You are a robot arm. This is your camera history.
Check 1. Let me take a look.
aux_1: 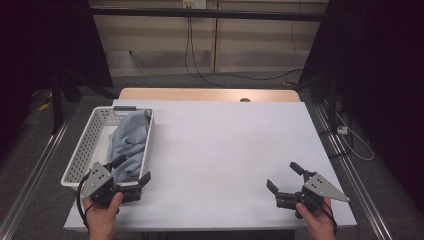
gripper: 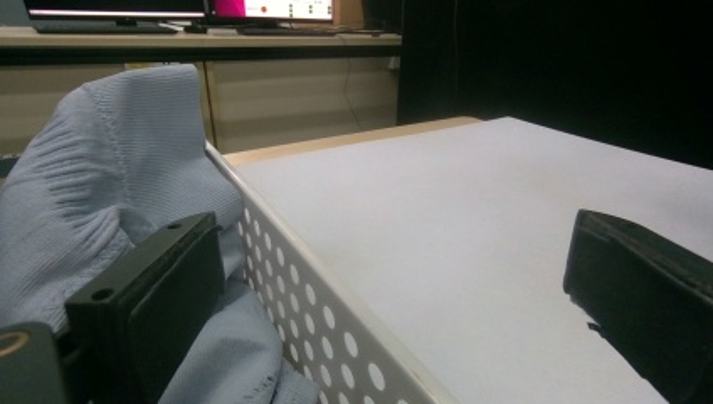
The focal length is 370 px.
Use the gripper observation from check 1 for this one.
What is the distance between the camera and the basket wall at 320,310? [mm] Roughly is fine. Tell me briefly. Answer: 145 millimetres, roughly.
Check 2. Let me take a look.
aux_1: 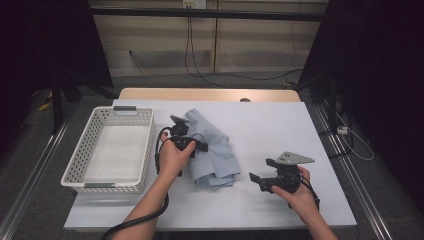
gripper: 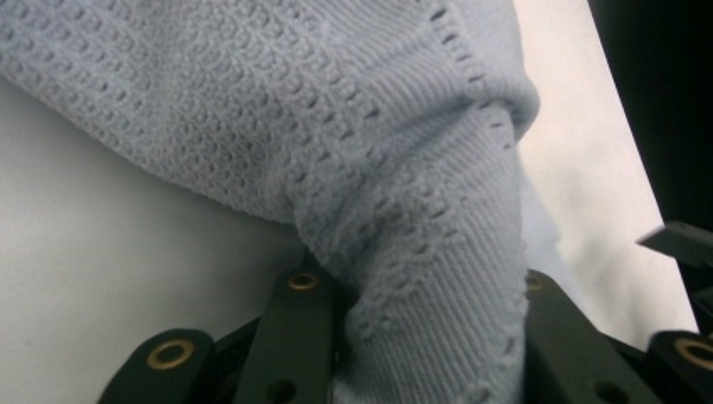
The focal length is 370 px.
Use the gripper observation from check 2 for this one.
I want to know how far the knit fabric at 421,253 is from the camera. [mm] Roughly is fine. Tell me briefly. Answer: Depth: 66 millimetres.
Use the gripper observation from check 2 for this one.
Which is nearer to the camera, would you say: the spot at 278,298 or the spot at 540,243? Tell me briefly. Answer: That would be the spot at 278,298.
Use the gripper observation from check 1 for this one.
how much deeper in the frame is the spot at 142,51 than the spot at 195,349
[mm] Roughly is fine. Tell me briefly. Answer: That's about 1011 millimetres.
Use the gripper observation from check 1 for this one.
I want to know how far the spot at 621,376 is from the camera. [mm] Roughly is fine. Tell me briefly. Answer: About 204 millimetres.
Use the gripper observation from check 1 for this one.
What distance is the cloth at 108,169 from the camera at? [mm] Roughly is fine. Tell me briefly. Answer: It's 157 millimetres away.
